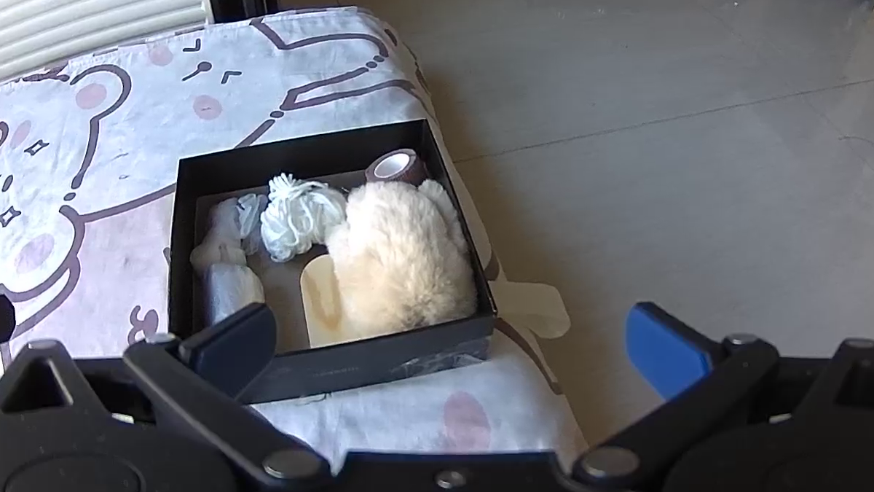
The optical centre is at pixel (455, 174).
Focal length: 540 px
Question: Using a camera-centered coordinate system with x forward, y right, z down, where is the tape roll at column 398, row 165, in cm?
Answer: (42.7, -4.5, -0.6)

Question: From the gripper camera's point of view, where exactly is the cream fluffy plush? Please answer with x, y, z in cm using the axes x forward, y right, z down.
Answer: (32.4, -3.4, 4.7)

